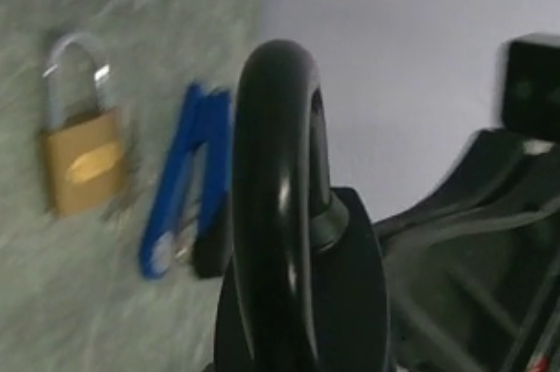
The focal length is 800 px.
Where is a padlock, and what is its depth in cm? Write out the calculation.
Location: (85, 139)
Edge pixels: (69, 34), (94, 205)
Span in pixels = sqrt((94 - 69)^2 + (205 - 34)^2) = 173 px
Real span ≈ 9.9 cm
Distance = focal length * real span / span in pixels = 800 * 9.9 / 173 = 45.8 cm
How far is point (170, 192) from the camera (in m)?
0.579
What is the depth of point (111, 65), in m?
0.497
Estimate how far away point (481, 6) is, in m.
0.700
